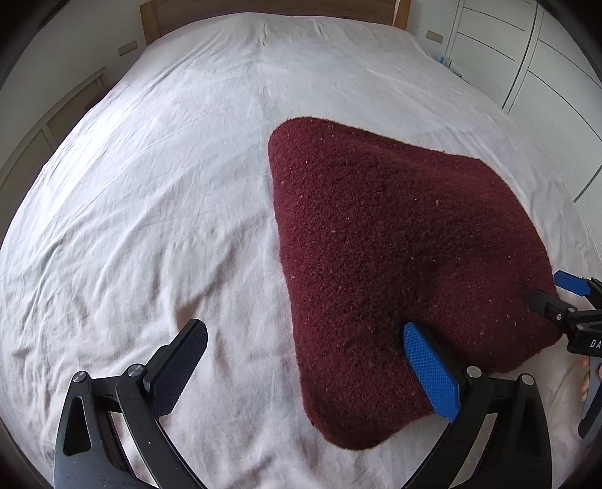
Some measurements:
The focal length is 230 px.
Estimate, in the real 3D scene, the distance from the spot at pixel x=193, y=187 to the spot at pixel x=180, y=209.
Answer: 3.1 cm
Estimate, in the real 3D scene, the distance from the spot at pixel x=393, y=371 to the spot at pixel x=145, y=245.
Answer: 22.6 cm
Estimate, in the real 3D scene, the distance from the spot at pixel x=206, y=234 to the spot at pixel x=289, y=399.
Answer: 15.4 cm
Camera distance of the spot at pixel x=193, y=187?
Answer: 22.2 cm
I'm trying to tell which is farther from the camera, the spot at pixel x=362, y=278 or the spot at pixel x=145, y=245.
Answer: the spot at pixel x=145, y=245
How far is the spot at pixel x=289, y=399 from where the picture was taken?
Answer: 13.9 cm
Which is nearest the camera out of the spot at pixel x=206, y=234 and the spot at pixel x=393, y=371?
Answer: the spot at pixel x=393, y=371
